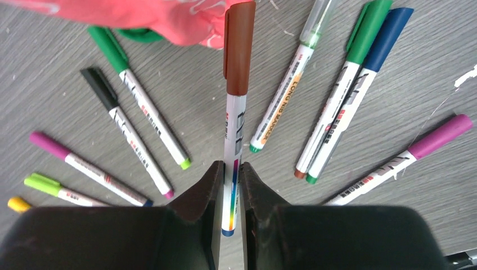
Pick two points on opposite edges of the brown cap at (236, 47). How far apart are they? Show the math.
Real span ≈ 1.3 cm
Edges: (224, 46), (251, 49)
Span in the image = sqrt((251 - 224)^2 + (49 - 46)^2) = 27 px
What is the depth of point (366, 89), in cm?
17.4
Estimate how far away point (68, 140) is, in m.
0.249
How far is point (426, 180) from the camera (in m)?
0.198
